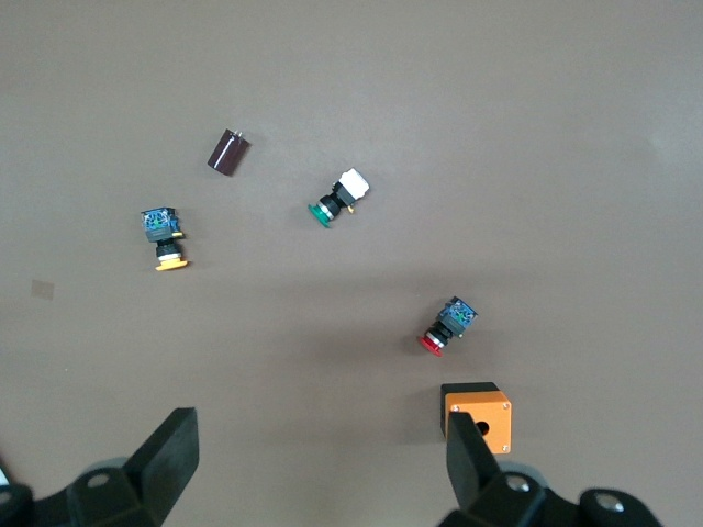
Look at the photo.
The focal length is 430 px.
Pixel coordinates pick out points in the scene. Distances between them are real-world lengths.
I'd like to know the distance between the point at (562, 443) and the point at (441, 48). 57.0 centimetres
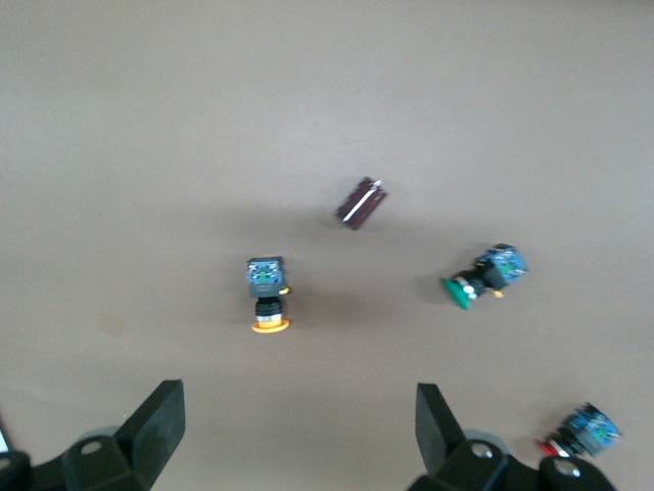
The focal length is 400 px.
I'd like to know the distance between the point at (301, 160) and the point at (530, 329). 31.7 centimetres
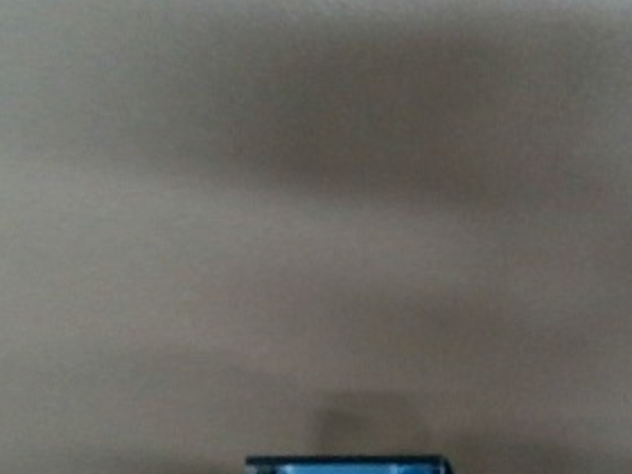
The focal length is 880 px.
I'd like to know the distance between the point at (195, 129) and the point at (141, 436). 6.8 centimetres
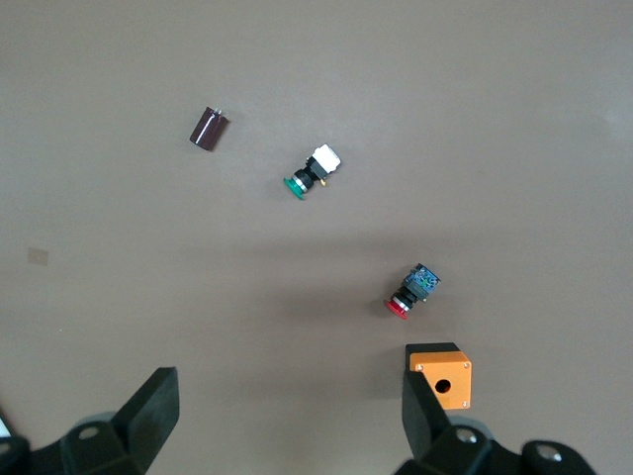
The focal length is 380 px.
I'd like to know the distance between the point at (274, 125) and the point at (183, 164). 14.0 centimetres
